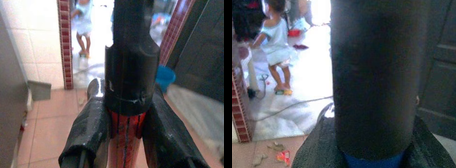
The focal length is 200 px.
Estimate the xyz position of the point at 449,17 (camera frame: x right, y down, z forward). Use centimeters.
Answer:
(50.1, -31.6, 94.3)

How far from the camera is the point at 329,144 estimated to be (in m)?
0.064

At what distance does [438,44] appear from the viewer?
39.47 inches

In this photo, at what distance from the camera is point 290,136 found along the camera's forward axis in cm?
115.0

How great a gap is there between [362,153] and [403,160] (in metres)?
0.017

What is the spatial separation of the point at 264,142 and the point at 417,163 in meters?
1.179

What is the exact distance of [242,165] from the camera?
95.8cm

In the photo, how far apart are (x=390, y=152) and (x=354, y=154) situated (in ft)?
0.034

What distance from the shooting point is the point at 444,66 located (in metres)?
1.029

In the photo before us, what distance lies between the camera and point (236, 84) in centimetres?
94.3

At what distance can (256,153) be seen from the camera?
1.025 m

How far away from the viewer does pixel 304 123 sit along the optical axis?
126.2 cm

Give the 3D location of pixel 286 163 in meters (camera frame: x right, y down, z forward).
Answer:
(-0.289, 0.399, 0.979)

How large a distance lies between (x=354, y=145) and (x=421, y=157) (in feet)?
0.077

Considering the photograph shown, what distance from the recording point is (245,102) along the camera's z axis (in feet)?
3.542

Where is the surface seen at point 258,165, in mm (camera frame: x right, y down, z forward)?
(-418, 402, 959)
